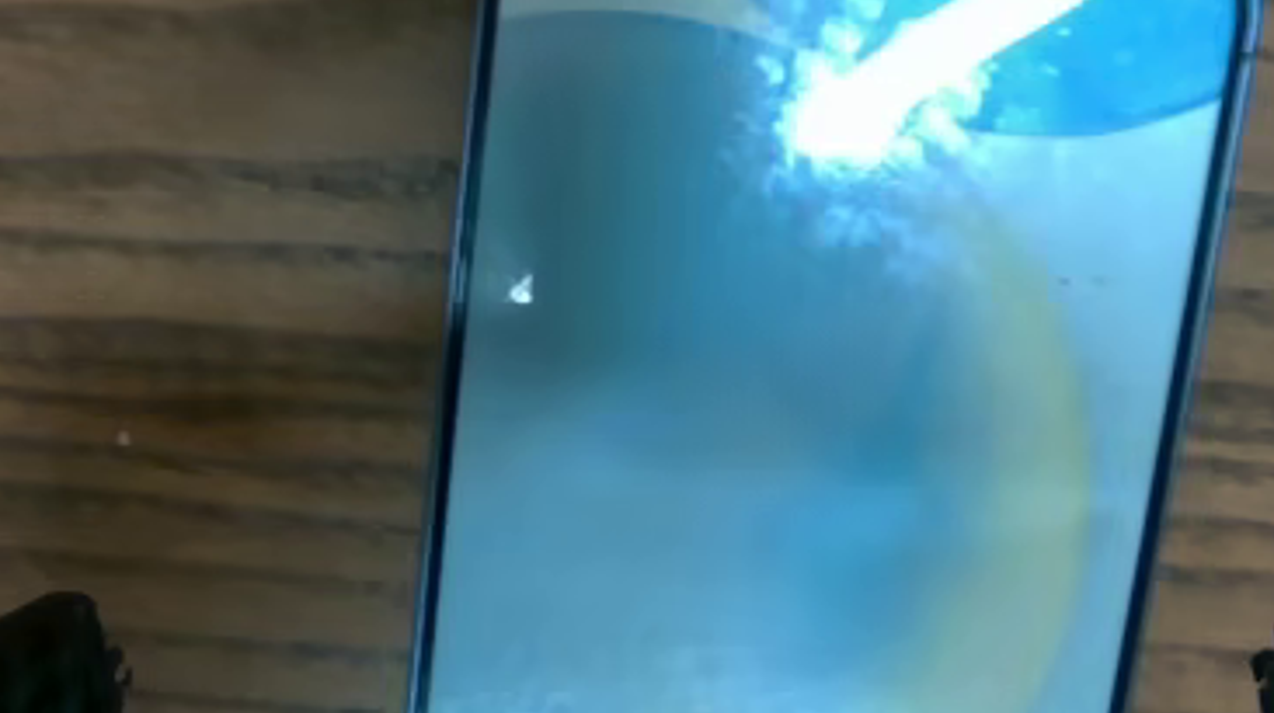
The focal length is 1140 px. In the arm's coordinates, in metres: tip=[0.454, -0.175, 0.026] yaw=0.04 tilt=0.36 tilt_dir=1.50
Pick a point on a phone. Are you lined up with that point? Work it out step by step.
Phone: pixel (861, 88)
Spot straight below the gripper: (643, 574)
Error right in the image: about 0.021 m
Error up in the image: about 0.049 m
Image right, in the arm's axes = (cos(yaw), sin(yaw)) = (cos(0.04), sin(0.04)) = (0.999, 0.040)
Image up, in the arm's axes = (-sin(yaw), cos(yaw)) = (-0.040, 0.999)
Move = error right * image right + error up * image up = 0.021 * (0.999, 0.040) + 0.049 * (-0.040, 0.999) = (0.019, 0.050) m
Goal = tip + move = (0.454, -0.175) + (0.019, 0.050) = (0.473, -0.125) m
Length of the move = sqrt(0.019^2 + 0.050^2) = 0.053 m
Lined up (within 0.02 m)? 0.053 >= 0.02, so no
